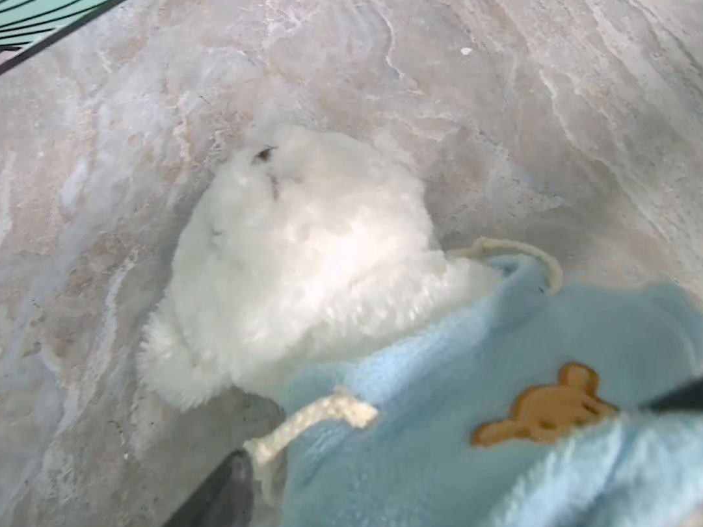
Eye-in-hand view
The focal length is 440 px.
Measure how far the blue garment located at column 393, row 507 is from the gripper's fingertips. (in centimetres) 0.7 cm
